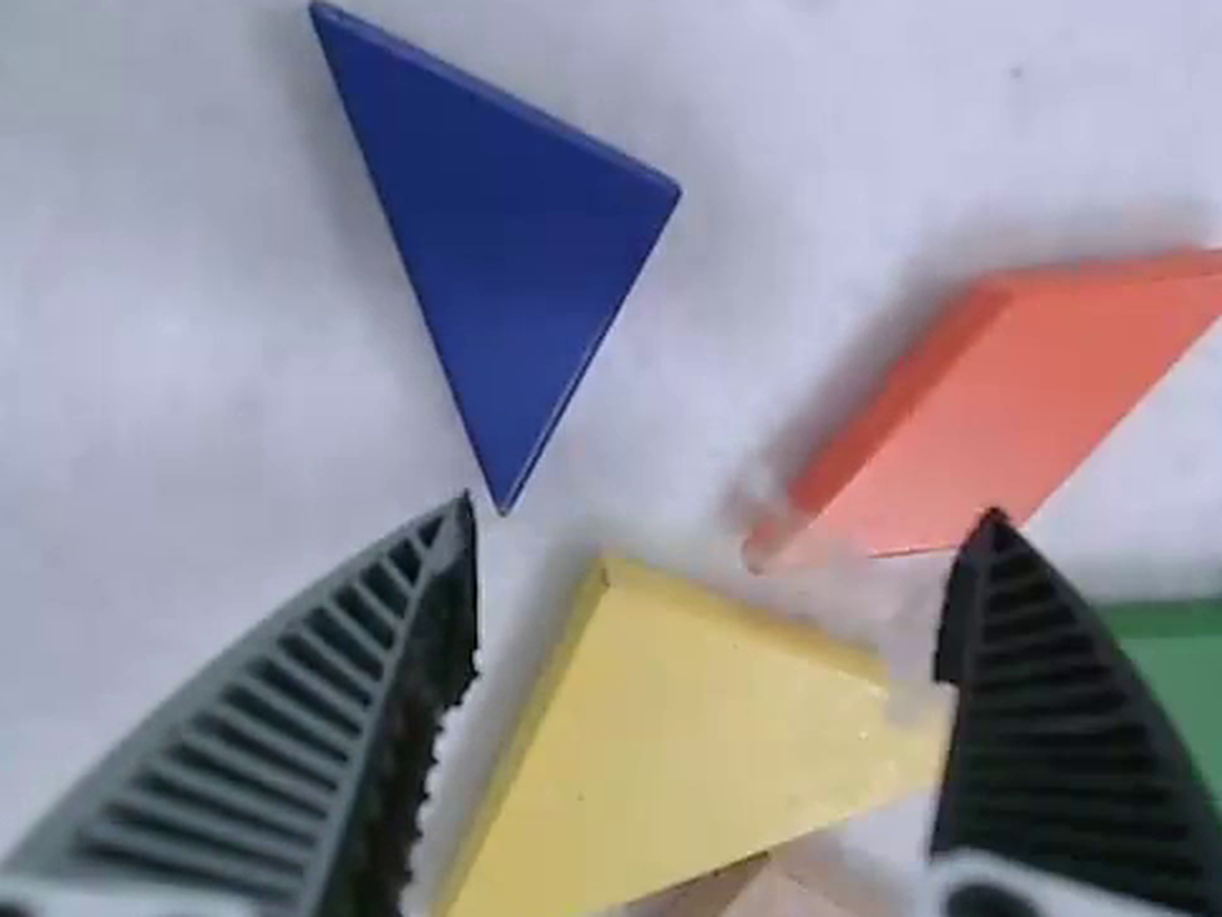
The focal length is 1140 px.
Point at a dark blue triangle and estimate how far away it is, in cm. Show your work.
Location: (493, 233)
Opposite edges: (402, 260), (648, 167)
Apparent span = √((648 - 402)² + (260 - 167)²) = 263 px
True span ≈ 3.1 cm
Depth = focal length · true span / apparent span = 1140 · 3.1 / 263 = 13.4 cm
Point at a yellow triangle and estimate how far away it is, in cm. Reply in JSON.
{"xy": [698, 738], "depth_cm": 15.4}
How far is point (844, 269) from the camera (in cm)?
14.6
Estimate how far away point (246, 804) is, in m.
0.084
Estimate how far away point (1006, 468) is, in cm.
14.5
